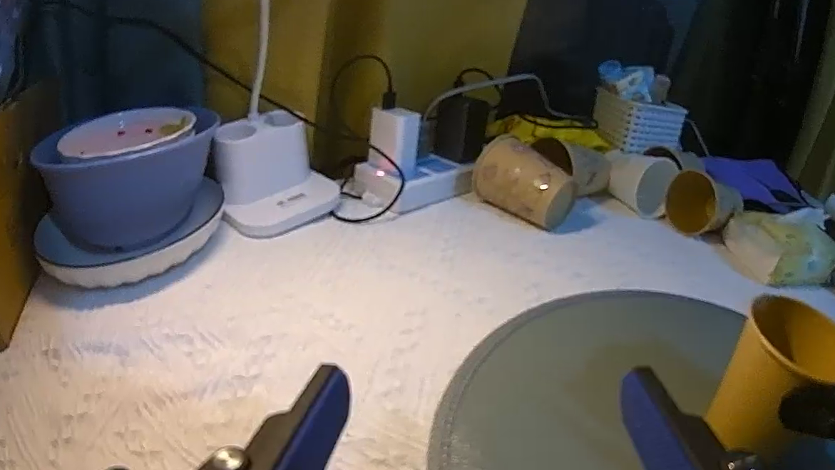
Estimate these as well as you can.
Set the gripper width for the cup near (518, 180): how wide is it (inches)?
Answer: 2.4 inches
How long is the cup near (518, 180) in actual size (inches)?
Answer: 3.9 inches
How far away from the viewer does the white cloth near (165, 371) sit (inches)?
Answer: 7.3 inches
